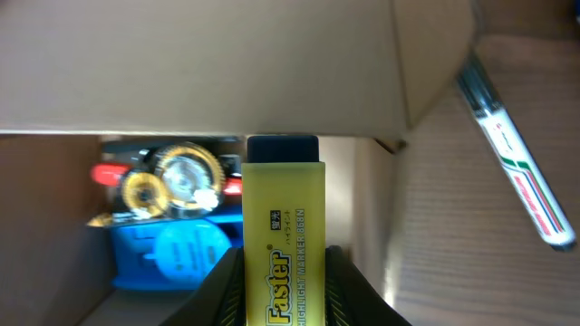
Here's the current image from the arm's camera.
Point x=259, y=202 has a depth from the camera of 8 cm.
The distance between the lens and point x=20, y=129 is 10 cm.
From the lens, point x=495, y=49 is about 17 cm away.
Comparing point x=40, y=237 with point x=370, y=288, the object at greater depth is point x=40, y=237.
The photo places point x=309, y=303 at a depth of 8 cm.
